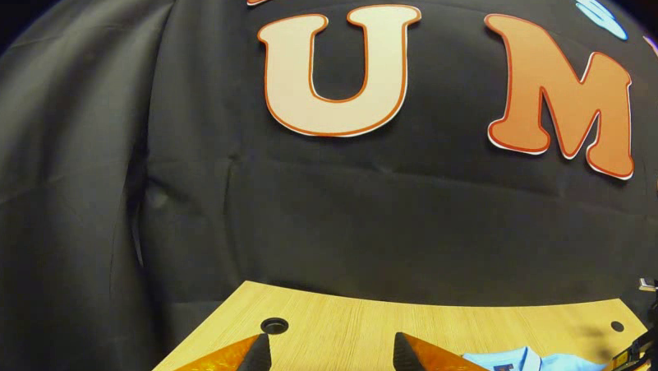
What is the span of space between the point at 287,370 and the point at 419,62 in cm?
60.6

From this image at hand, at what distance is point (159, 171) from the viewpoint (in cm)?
48.8

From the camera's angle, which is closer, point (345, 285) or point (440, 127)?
point (440, 127)

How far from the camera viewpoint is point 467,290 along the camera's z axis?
1.447ft

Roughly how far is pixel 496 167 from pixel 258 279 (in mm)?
565

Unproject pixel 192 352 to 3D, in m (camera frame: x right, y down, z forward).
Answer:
(-0.241, 0.310, 0.317)

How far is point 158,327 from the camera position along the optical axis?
442mm

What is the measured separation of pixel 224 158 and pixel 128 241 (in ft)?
0.943

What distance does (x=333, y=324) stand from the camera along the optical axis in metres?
0.428

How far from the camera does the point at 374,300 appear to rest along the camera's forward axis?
19.68 inches

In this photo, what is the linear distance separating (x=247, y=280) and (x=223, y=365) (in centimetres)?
52.6

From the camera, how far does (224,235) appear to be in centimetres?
55.2

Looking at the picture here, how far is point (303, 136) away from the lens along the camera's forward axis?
467mm

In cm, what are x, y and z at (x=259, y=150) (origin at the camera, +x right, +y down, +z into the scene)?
(-13.4, -8.1, 49.9)

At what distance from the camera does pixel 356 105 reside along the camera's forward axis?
1.403 feet

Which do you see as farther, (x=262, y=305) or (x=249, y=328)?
(x=262, y=305)

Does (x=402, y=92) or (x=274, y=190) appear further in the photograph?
(x=274, y=190)

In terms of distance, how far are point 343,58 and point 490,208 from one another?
394mm

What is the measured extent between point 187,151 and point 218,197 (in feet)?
0.438

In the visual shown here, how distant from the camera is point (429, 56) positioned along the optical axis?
37.6 cm

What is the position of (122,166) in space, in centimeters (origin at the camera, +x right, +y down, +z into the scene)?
(-41.2, -6.6, 41.0)
